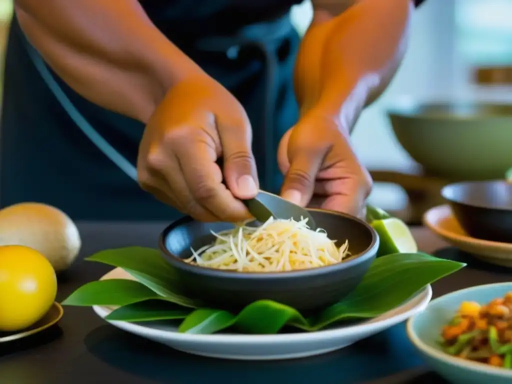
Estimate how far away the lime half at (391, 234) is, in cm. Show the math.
Edges: (377, 252), (417, 246)
True span ≈ 5.2 cm
Span in the image = √((417 - 377)² + (252 - 246)²) = 40 px
Focal length ≈ 640 px
Depth = focal length × true span / span in the image = 640 × 5.2 / 40 = 83.2 cm
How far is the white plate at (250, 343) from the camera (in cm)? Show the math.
Edges: (111, 324), (431, 288)
True span ≈ 29.0 cm
Span in the image = √((431 - 111)² + (324 - 288)²) = 322 px
Depth = focal length × true span / span in the image = 640 × 29.0 / 322 = 57.6 cm
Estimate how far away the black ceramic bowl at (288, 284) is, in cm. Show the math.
Edges: (160, 248), (378, 248)
True span ≈ 20.3 cm
Span in the image = 378 - 160 = 218 px
Depth = focal length × true span / span in the image = 640 × 20.3 / 218 = 59.6 cm
